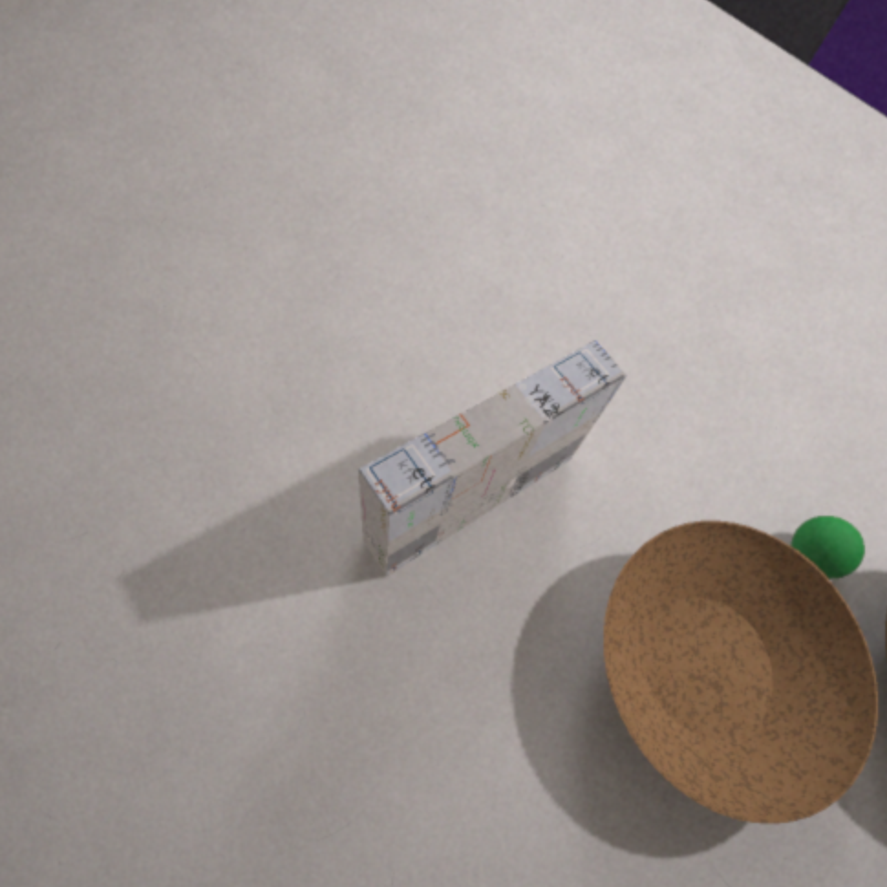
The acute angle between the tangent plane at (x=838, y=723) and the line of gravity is 44°.
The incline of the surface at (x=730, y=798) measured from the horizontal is 49°.
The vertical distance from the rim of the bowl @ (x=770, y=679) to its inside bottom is 4 centimeters.
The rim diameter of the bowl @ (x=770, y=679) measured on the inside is 16 centimeters.
